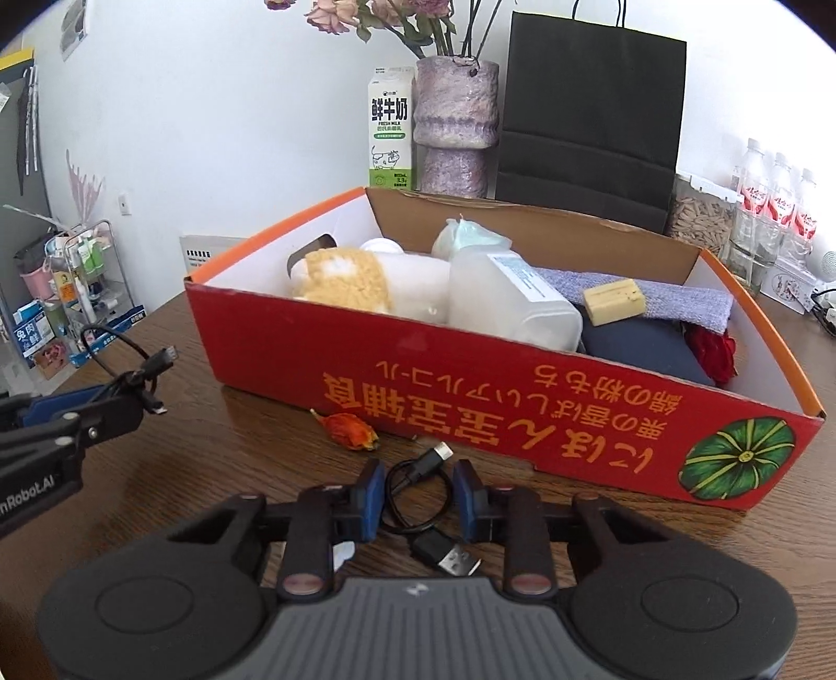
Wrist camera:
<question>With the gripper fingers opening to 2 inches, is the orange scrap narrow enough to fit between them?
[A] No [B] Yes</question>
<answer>B</answer>
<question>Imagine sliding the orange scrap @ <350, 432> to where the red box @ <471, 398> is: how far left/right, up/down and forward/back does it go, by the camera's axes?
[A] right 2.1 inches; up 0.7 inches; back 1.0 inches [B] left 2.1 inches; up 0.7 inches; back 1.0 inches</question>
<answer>A</answer>
